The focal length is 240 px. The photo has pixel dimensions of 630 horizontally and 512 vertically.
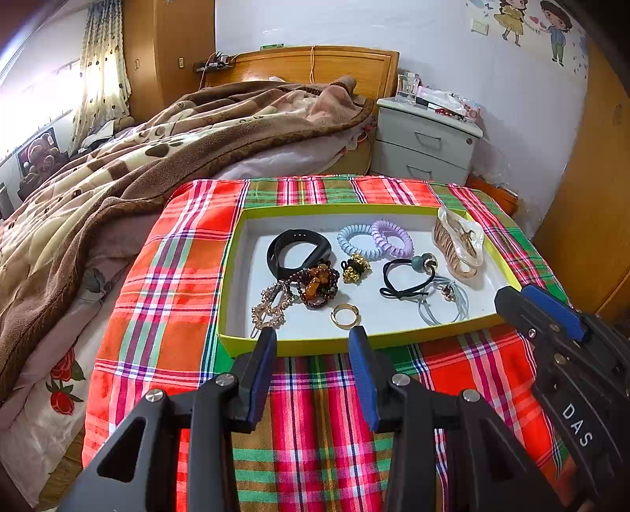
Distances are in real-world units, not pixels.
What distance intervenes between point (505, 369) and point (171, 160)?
1.960ft

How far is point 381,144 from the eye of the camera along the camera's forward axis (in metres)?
0.809

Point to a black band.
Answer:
(276, 252)

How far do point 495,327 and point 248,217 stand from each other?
280 mm

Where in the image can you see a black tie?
(406, 276)

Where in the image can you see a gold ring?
(345, 315)

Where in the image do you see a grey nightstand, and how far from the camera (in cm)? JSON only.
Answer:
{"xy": [425, 146], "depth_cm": 72.3}

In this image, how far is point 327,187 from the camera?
1.089 feet

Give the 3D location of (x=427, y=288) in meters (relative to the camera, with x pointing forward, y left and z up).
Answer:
(0.214, -0.111, -0.017)

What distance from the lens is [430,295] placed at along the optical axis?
0.685 ft

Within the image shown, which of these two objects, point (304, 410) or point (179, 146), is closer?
point (304, 410)

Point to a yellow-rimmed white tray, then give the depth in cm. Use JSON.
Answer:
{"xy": [236, 244], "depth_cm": 21.8}

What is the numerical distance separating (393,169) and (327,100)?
0.365 metres

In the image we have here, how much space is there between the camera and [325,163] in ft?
2.135

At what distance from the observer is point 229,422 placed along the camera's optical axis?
0.206 ft

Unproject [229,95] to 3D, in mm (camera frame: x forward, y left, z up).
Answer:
(997, 440, 938)

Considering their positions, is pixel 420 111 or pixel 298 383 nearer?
pixel 298 383

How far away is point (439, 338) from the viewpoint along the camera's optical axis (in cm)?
17.4

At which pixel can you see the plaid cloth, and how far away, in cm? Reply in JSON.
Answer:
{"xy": [165, 276], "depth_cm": 21.4}

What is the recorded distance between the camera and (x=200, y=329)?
0.592 feet

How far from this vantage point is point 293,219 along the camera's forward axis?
255mm

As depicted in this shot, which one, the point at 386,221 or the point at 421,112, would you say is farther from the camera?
the point at 421,112

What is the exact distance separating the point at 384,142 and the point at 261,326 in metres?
0.868
